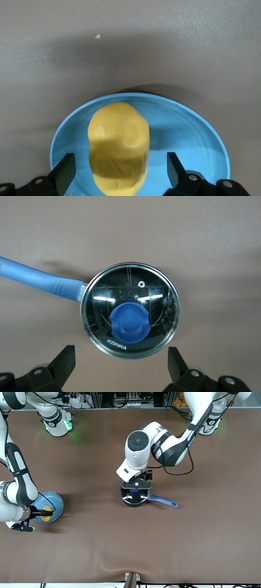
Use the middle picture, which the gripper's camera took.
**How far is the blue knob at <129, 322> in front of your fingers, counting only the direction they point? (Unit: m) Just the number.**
0.070

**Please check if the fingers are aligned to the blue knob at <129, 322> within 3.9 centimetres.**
Yes

